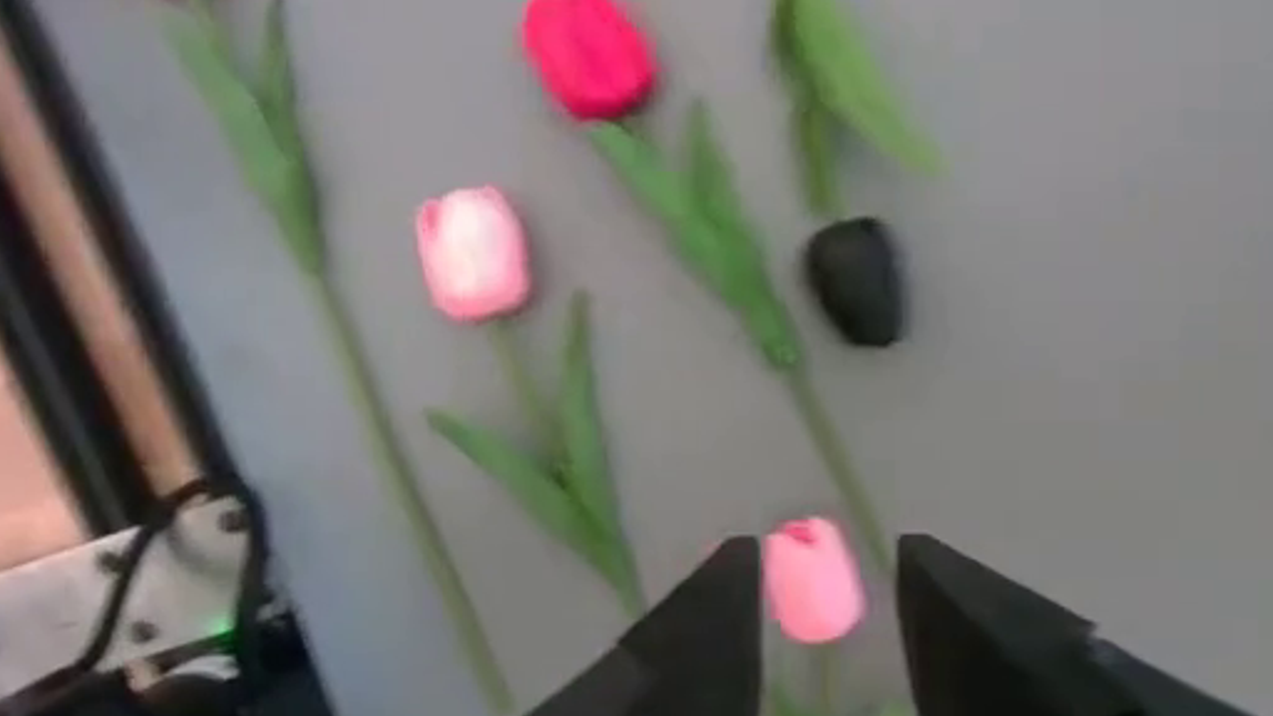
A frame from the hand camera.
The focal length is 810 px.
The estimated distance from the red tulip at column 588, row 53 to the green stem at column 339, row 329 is 13.9 cm.
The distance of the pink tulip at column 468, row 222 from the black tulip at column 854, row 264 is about 13.4 cm.
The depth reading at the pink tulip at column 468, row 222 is 27.9 cm.
